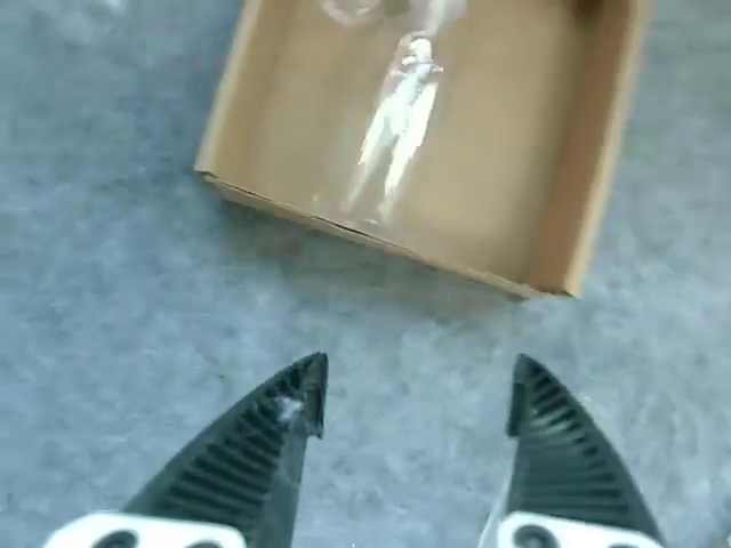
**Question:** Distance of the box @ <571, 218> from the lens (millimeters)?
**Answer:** 214 mm.

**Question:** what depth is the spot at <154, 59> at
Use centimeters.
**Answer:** 23.7 cm.

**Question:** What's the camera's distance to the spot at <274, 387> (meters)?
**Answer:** 0.109 m.

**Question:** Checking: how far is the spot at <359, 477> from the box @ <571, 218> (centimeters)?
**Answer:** 14.5 cm.

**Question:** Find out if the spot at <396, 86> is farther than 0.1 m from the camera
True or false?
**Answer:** True.

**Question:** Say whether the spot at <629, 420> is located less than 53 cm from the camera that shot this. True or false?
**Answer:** True.

